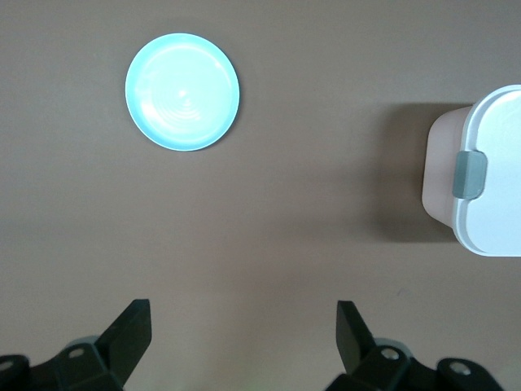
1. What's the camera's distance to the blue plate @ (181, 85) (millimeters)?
522 mm
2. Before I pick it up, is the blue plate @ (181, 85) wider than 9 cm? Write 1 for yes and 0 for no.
1
